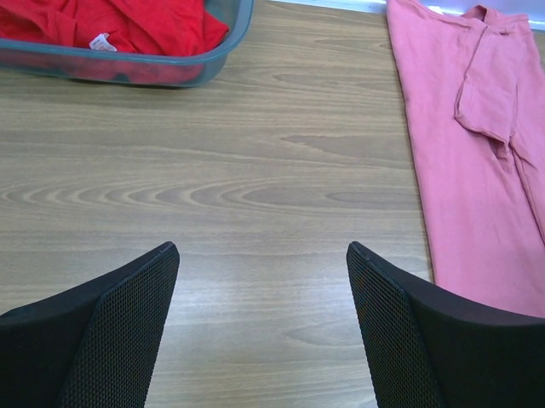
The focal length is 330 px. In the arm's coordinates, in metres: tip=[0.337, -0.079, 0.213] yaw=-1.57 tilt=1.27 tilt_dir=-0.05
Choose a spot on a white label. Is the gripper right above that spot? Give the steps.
White label: at (99, 42)
Spot straight below the gripper: (237, 302)
Gap right in the image ~ -0.166 m
Gap up in the image ~ 0.272 m
Image right, in the arm's axes = (cos(yaw), sin(yaw)) = (cos(-1.57), sin(-1.57)) = (0.001, -1.000)
Image up, in the arm's axes = (-sin(yaw), cos(yaw)) = (1.000, 0.001)
Move = gap right * image right + gap up * image up = -0.166 * (0.001, -1.000) + 0.272 * (1.000, 0.001) = (0.272, 0.166) m
Goal = tip + move = (0.337, -0.079) + (0.272, 0.166) = (0.609, 0.087) m
Length of the move = sqrt(0.272**2 + 0.166**2) = 0.319 m
Lined up (within 0.02 m)? 0.319 >= 0.02, so no
